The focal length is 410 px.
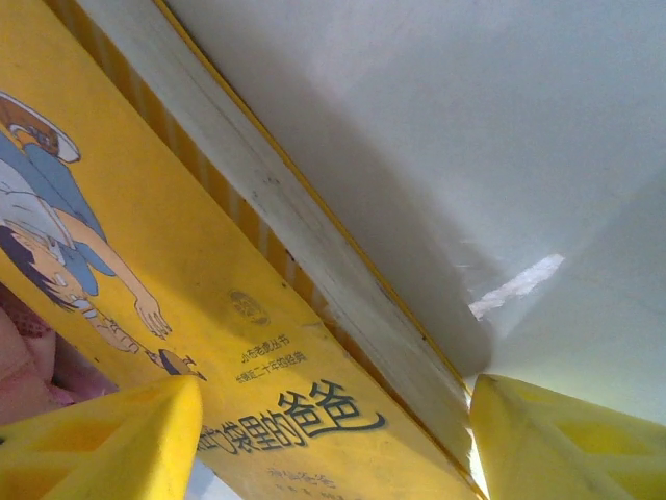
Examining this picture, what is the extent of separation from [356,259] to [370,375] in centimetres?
2.3

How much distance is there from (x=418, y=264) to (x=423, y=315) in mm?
15

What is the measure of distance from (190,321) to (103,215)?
0.032 metres

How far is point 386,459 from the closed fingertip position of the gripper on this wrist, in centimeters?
2.1

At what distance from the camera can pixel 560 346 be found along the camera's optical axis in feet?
0.268

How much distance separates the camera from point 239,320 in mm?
90

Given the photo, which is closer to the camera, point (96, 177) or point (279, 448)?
point (96, 177)

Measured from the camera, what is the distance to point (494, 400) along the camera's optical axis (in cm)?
8.3

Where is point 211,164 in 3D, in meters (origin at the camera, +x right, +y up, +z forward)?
(-0.020, 0.014, 0.067)

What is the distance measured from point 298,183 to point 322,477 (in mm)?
92

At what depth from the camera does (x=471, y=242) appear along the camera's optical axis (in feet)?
0.247

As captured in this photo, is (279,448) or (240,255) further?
(279,448)

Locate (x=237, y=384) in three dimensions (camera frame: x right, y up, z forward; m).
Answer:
(-0.025, -0.036, 0.109)

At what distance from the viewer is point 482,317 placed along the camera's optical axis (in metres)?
0.085

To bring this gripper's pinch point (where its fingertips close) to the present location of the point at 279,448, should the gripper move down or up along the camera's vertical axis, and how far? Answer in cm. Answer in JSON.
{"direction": "down", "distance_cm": 2.7}

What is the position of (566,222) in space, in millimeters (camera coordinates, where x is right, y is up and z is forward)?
(38, 4, 66)

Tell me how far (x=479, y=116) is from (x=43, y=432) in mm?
86

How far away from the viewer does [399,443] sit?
0.091 meters

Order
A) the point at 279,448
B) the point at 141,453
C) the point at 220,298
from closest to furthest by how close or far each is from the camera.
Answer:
the point at 141,453
the point at 220,298
the point at 279,448

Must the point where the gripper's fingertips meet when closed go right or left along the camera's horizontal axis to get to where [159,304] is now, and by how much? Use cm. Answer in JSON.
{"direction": "left", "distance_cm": 4.5}

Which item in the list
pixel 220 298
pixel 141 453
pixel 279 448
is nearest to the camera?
pixel 141 453

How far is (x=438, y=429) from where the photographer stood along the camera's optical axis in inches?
3.41

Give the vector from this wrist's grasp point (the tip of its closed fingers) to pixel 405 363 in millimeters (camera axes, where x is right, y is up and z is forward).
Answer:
(14, 10, -9)

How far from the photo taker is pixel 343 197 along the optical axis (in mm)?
81

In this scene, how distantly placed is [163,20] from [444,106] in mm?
49

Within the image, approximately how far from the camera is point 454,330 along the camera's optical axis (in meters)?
0.091

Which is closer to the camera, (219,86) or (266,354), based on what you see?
(219,86)
